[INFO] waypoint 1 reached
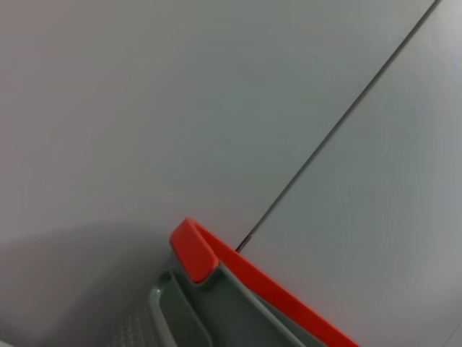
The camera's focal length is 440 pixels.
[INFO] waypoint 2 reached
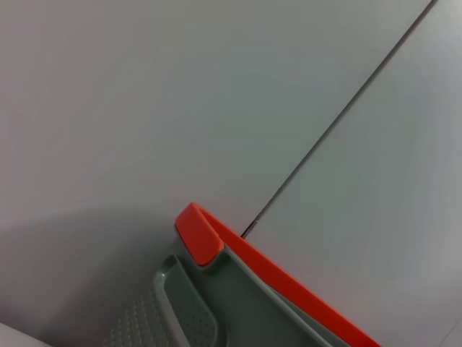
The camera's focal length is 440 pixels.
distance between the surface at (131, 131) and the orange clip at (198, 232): 14.1 cm
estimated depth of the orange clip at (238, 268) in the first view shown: 46.8 cm
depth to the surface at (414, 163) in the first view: 56.5 cm
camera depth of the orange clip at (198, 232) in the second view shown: 33.1 cm
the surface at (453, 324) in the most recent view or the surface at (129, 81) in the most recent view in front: the surface at (129, 81) in the most recent view
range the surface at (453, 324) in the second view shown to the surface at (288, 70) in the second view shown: 47.3 cm
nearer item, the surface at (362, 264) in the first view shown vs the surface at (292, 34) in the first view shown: the surface at (292, 34) in the first view shown
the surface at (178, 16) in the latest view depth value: 41.1 cm
